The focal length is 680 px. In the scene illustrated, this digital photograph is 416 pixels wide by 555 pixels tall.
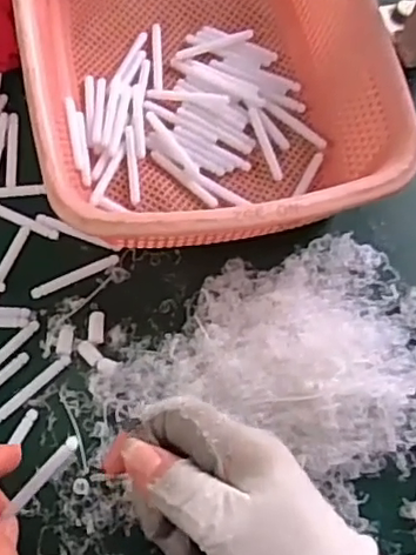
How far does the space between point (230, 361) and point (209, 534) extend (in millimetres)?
121

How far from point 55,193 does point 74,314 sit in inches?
3.23

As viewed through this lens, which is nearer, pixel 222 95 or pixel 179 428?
pixel 179 428

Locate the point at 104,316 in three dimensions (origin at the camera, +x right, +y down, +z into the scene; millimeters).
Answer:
(-64, 24, 412)

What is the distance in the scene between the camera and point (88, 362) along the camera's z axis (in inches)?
15.69

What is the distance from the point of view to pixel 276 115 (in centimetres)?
47.6

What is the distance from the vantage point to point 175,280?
0.428 m

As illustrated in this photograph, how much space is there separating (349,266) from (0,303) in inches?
8.63

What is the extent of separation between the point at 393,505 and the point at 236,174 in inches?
8.90

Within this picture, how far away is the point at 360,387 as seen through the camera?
0.383 meters

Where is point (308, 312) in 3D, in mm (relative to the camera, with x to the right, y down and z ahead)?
(57, 20, 395)

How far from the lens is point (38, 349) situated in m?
0.400

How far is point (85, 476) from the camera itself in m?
0.372

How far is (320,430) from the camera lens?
381 millimetres

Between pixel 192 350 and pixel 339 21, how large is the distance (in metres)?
0.238

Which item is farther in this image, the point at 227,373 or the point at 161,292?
the point at 161,292

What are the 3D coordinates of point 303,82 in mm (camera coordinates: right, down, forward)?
(67, -137, 497)

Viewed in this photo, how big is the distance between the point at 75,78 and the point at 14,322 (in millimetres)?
185

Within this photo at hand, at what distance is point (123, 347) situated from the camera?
0.405m

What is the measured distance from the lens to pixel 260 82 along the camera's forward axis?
48.9 cm

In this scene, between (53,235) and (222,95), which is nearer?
(53,235)

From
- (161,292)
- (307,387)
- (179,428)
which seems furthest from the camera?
(161,292)

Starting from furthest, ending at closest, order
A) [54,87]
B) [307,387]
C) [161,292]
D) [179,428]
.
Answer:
1. [54,87]
2. [161,292]
3. [307,387]
4. [179,428]
